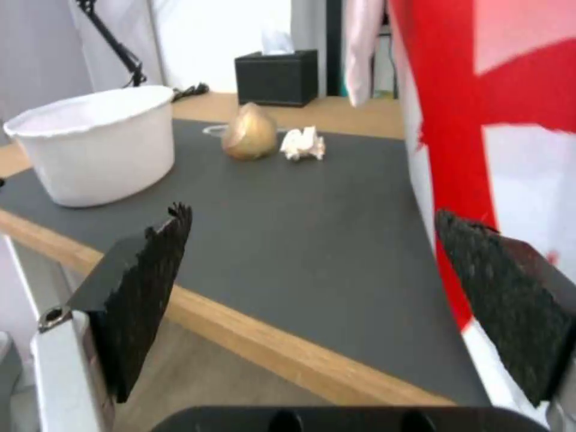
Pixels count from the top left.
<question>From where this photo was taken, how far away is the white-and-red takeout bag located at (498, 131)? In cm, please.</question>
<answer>Its depth is about 14.5cm.</answer>
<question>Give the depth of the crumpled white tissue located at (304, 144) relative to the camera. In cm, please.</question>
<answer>It's 47.4cm away.</answer>
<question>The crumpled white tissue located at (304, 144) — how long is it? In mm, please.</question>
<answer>I'd guess 71mm.</answer>
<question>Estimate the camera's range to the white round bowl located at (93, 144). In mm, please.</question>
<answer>The depth is 376mm.</answer>
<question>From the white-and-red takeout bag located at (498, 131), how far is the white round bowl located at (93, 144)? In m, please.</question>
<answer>Close to 0.429m.</answer>
